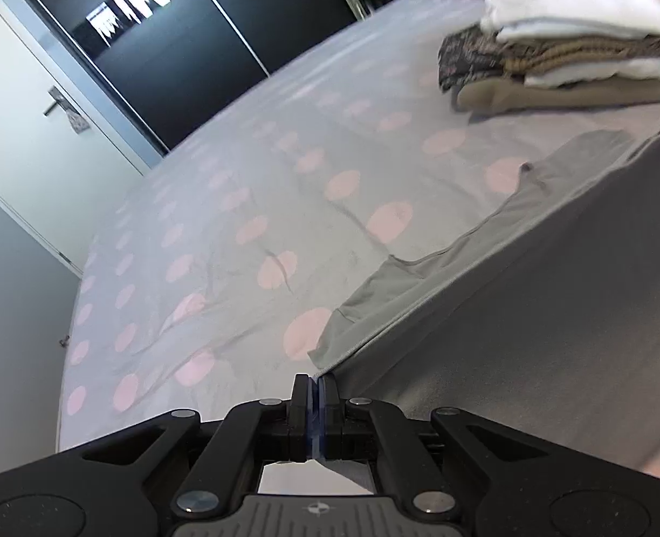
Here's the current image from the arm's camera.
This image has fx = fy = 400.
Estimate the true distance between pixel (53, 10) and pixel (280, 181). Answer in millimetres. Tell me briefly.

The distance of pixel (53, 10) from pixel (280, 181) is about 2054 millimetres.

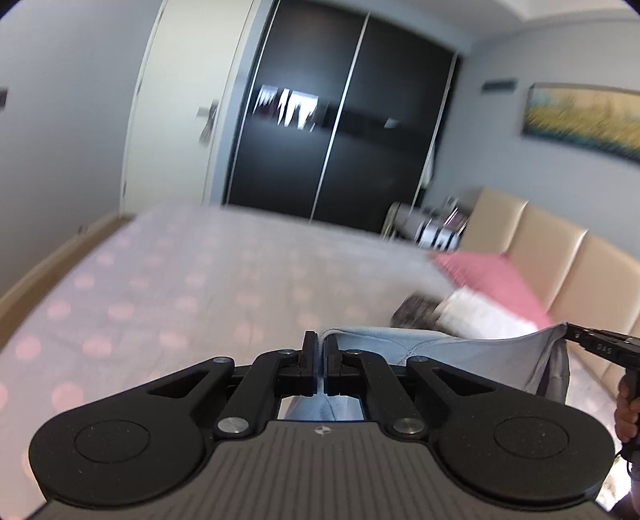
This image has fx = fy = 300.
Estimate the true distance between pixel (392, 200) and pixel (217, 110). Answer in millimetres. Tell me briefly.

The distance of pixel (392, 200) from pixel (217, 110) is about 1713 millimetres.

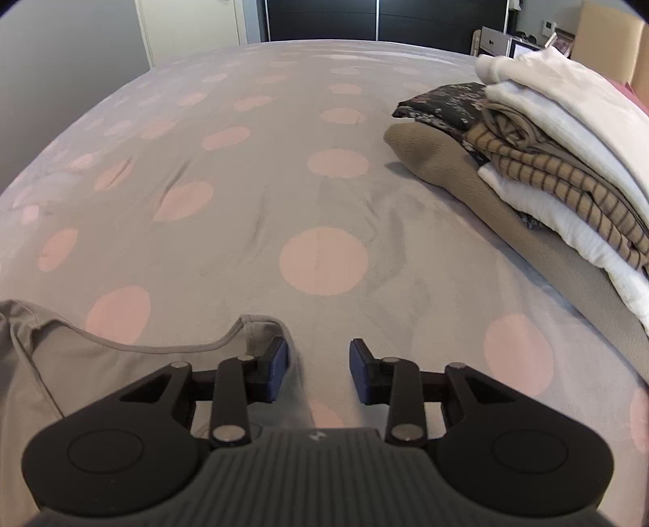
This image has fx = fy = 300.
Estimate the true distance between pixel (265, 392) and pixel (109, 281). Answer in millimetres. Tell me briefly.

The distance of pixel (265, 392) from pixel (109, 281) is about 242 millimetres.

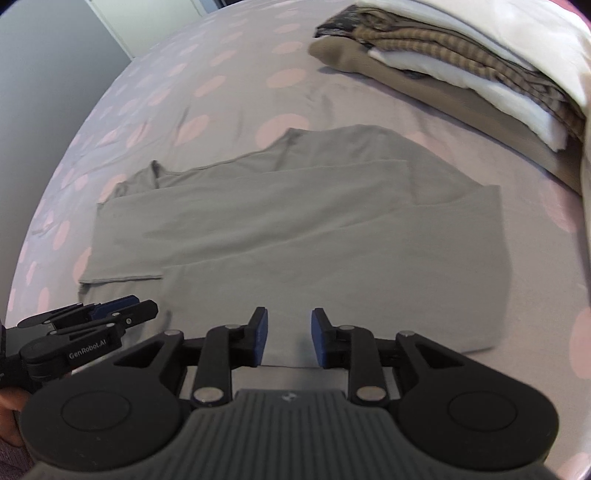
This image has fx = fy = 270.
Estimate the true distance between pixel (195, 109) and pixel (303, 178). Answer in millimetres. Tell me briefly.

The distance of pixel (195, 109) from pixel (303, 178) is about 315 millimetres.

